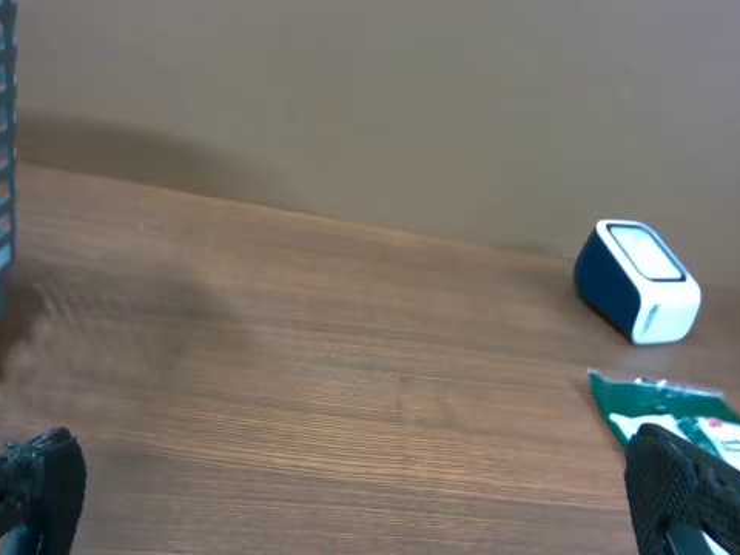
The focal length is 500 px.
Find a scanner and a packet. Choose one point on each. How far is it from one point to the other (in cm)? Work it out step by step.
Scanner: at (639, 278), depth ≈ 49.8 cm
Packet: at (682, 417), depth ≈ 40.1 cm
Difference across the image ≈ 11.4 cm
Depth difference = 49.8 - 40.1 = 9.7 cm
Total distance = √(difference across the image² + depth difference²) = √(11.4² + 9.7²) = 15.0 cm
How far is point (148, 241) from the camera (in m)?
0.49
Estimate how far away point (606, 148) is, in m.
0.59
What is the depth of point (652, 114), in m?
0.57
